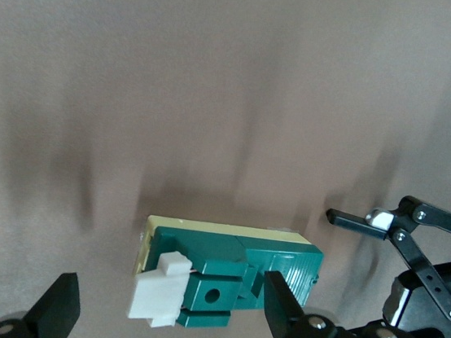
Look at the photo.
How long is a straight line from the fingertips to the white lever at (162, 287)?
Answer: 0.010 m.
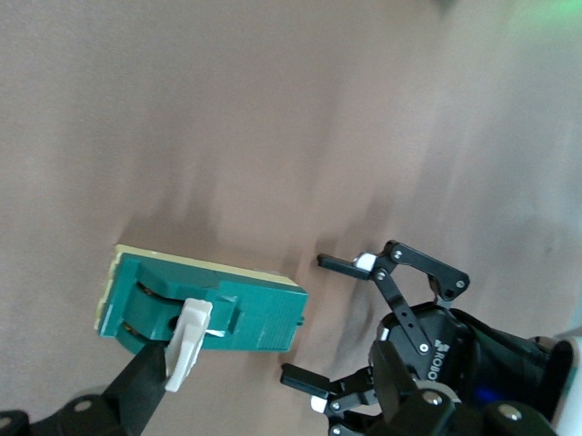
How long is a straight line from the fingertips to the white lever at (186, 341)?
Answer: 0.038 m.
